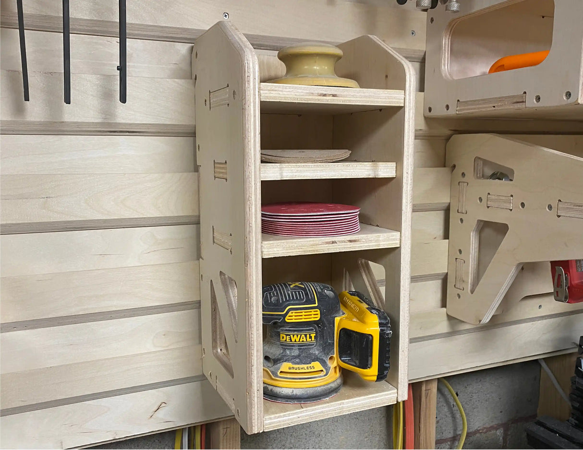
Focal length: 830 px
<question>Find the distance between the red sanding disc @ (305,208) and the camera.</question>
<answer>About 104.1 centimeters from the camera.</answer>
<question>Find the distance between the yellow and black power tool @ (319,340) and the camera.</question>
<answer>About 102.8 centimeters from the camera.</answer>
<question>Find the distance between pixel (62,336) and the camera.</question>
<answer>About 108.1 centimeters from the camera.</answer>
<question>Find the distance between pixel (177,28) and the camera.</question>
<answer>About 109.0 centimeters from the camera.</answer>
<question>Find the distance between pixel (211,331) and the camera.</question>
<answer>About 111.1 centimeters from the camera.</answer>
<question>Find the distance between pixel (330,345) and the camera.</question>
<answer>About 103.8 centimeters from the camera.</answer>
